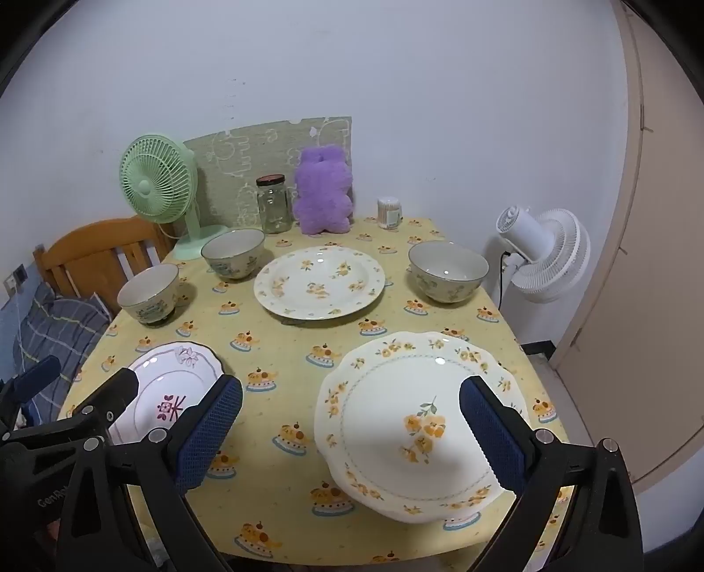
Range to the spot at pixel [475, 104]? 0.523 m
What depth would a depth sensor at the camera report for the spot at pixel [449, 145]? 0.602 m
what's the real distance the spot at pixel [256, 207] to the spot at pixel [436, 348] 0.609 m
